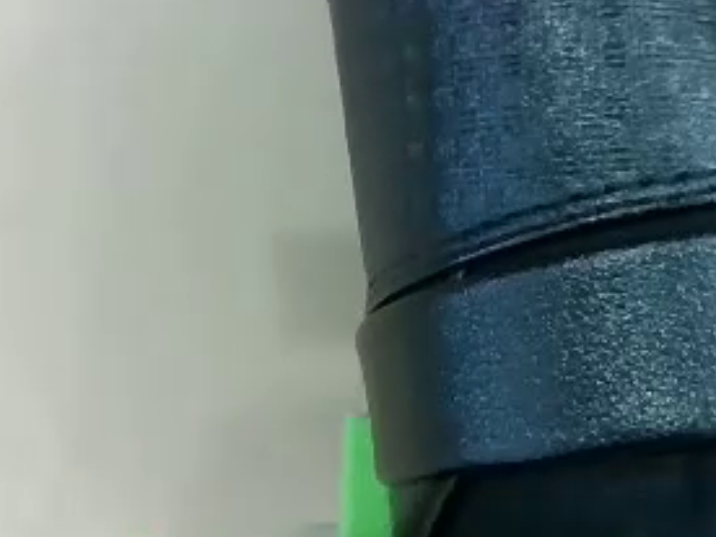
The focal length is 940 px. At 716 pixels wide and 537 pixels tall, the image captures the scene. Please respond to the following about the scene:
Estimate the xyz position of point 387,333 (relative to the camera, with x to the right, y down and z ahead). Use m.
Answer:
(0.003, 0.007, 0.105)

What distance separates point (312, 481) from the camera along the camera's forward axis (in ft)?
0.79

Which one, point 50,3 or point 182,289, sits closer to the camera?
point 50,3

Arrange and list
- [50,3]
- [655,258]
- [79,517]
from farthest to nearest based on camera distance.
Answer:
[79,517]
[50,3]
[655,258]

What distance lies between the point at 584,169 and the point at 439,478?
0.118 feet

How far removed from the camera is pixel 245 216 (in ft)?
0.69

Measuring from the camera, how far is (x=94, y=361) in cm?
22.7

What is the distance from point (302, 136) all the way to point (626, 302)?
12.1 cm

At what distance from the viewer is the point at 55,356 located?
226 mm

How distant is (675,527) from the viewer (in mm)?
89

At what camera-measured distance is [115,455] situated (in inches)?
9.41

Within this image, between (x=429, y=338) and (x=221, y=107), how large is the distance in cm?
11.4

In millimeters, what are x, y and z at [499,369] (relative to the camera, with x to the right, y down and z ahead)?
(14, 10, 93)

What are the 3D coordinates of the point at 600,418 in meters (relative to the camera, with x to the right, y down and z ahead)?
(0.023, 0.015, 0.089)

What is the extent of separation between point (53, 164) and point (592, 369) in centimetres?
15.0

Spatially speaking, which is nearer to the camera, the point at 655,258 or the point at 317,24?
the point at 655,258

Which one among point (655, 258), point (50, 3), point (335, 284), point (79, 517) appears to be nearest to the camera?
point (655, 258)

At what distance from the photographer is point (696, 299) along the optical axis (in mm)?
88

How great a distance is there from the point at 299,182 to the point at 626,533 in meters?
0.13

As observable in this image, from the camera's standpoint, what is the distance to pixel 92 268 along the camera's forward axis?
21.5cm

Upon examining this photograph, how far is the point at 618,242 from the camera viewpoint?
9.1 centimetres
